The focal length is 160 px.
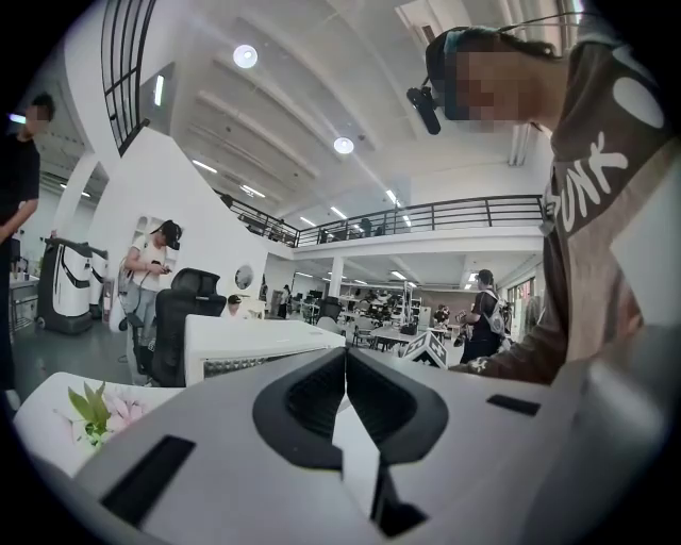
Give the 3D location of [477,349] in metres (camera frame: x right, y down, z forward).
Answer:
(1.262, 0.731, 1.167)

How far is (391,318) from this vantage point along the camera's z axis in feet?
12.677

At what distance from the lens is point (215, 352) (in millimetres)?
240

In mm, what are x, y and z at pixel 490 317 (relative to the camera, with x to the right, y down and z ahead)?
(1395, 434, 1183)

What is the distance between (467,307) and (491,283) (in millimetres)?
4764

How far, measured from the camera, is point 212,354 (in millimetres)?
234

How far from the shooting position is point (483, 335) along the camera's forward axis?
3.803 feet

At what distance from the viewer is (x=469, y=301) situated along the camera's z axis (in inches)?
196.24

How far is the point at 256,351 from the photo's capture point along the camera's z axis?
30.5 cm

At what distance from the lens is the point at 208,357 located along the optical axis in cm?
22.6

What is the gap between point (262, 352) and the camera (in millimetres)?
313

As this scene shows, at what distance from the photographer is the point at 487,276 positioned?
56.63 inches

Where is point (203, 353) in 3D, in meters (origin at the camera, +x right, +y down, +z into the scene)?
(-0.255, 0.150, 0.221)
